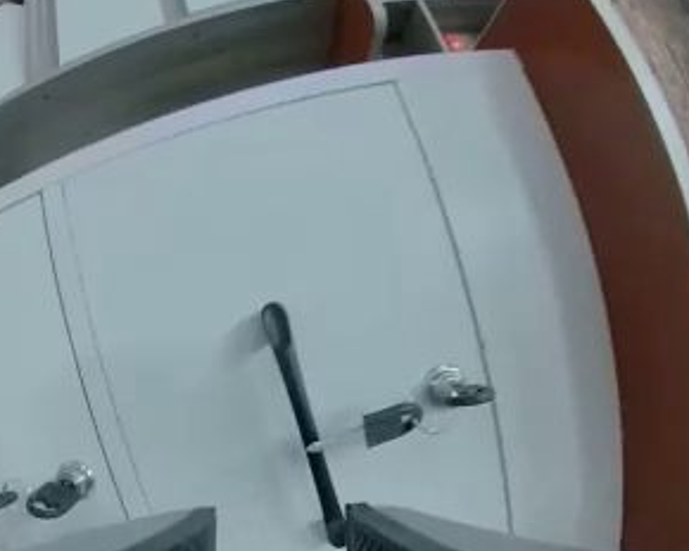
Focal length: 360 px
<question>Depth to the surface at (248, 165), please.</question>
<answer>It's 16 cm away.</answer>
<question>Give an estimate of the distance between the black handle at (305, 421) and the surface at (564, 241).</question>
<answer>15 cm</answer>
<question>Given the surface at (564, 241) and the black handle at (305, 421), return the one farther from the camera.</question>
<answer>The surface at (564, 241), by depth.</answer>
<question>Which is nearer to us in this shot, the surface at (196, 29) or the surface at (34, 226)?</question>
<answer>The surface at (34, 226) is nearer.</answer>
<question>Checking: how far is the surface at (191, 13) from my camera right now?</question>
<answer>31 cm from the camera.</answer>
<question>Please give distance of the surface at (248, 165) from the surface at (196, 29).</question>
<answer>The distance is about 28 cm.</answer>
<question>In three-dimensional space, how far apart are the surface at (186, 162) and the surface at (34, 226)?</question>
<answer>I'd say 9 cm.</answer>
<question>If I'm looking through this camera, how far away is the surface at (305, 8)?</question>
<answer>That's 35 cm.</answer>
